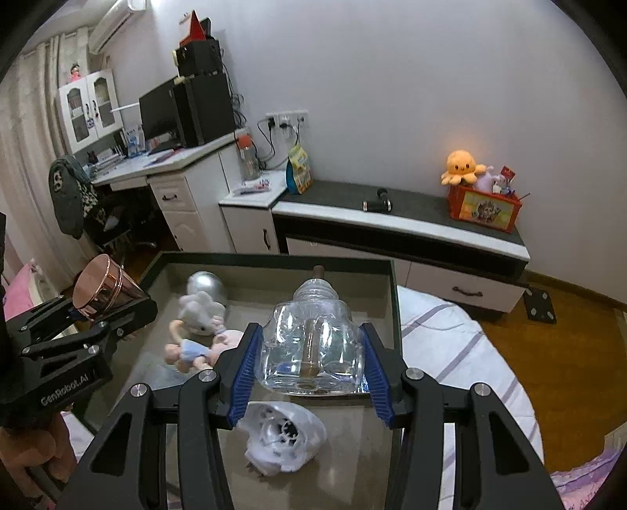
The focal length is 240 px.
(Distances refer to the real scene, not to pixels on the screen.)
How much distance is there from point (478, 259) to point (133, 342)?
1.084 meters

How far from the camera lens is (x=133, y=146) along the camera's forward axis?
149.9 centimetres

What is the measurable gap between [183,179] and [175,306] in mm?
846

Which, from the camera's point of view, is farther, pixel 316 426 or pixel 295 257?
pixel 295 257

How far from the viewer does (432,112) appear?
31.81 inches

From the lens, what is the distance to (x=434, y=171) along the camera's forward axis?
995 mm

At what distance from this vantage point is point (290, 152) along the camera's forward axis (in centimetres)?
107.9

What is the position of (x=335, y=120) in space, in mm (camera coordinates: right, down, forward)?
(132, -725, 1016)

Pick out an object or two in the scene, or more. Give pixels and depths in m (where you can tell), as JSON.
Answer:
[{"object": "crumpled white wrapper", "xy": [282, 439], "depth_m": 0.133}, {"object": "doll", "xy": [195, 353], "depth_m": 0.167}, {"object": "clear plastic bottle", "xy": [311, 345]}, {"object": "silver ball", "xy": [206, 288], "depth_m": 0.230}]

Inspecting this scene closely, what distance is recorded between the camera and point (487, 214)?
32.01 inches

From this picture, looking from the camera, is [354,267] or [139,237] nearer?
[354,267]

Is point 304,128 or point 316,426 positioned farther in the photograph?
point 304,128

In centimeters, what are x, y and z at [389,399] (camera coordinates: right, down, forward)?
(2.6, 4.2, 6.7)

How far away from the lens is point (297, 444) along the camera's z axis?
0.396 ft

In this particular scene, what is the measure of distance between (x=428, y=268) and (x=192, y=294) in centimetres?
94.7

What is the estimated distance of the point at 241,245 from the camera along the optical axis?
4.271 ft

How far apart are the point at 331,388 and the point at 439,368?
5.86 inches

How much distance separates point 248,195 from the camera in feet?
3.728
